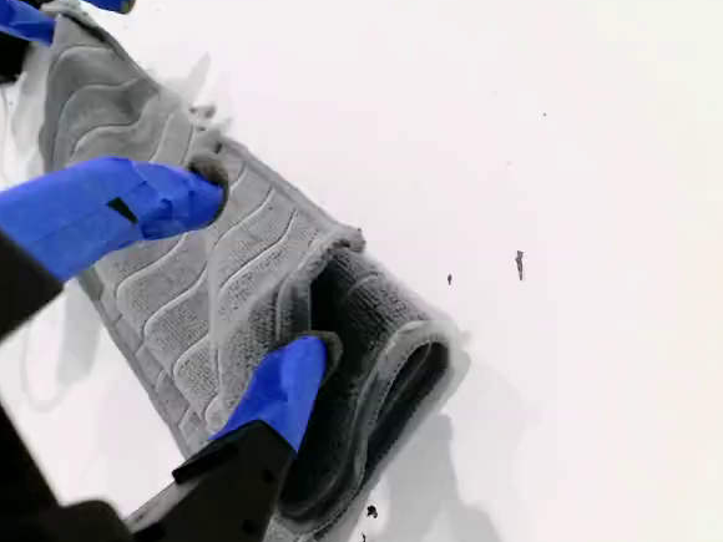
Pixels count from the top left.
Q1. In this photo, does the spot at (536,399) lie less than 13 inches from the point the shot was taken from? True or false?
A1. True

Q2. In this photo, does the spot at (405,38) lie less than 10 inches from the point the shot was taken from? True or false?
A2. True

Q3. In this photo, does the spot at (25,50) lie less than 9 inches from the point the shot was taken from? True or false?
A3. False

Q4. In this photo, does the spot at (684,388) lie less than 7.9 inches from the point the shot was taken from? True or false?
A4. True

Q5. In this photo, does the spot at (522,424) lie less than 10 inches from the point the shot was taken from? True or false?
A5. True

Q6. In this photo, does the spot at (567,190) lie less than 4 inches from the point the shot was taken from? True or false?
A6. False

